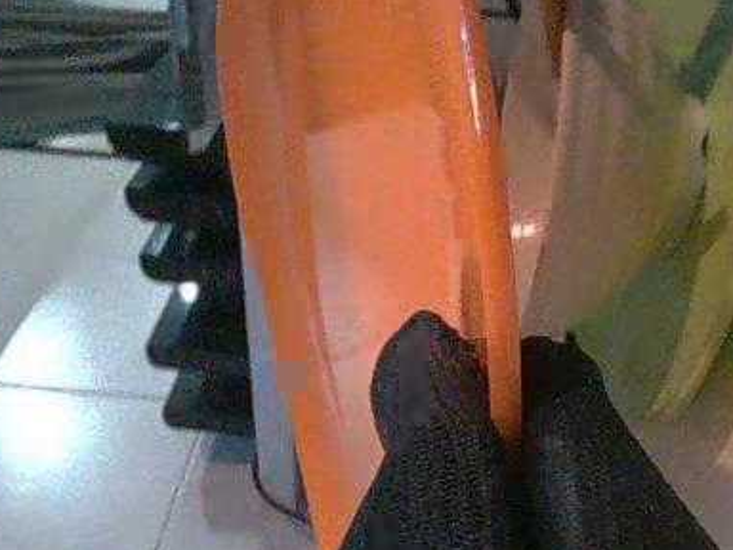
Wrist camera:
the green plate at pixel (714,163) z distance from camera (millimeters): 262
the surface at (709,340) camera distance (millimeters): 230
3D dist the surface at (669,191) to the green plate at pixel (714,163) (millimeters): 21
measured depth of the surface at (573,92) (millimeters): 234
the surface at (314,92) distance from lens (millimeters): 212
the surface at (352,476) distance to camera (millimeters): 232
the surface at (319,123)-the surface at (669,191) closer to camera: surface at (319,123)
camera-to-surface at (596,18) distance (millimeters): 244
